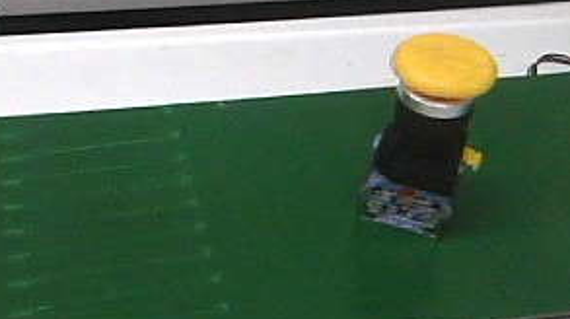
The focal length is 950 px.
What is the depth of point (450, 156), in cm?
36.1
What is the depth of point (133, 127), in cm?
42.8
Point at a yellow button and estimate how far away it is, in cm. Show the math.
Pixel: (438, 65)
Edges: (393, 67), (497, 67)
Apparent size = 497 - 393 = 104 px
Real size ≈ 3.7 cm
Distance = focal length × real size / apparent size = 950 × 3.7 / 104 = 33.8 cm
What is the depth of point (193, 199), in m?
0.395
